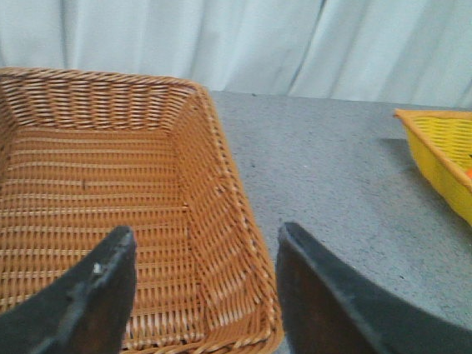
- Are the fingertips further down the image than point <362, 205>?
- yep
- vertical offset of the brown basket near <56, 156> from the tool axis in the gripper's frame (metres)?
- down 0.074 metres
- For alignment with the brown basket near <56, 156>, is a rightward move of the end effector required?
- nope
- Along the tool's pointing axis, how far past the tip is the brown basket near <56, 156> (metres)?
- around 0.294 metres
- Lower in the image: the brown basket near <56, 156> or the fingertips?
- the fingertips
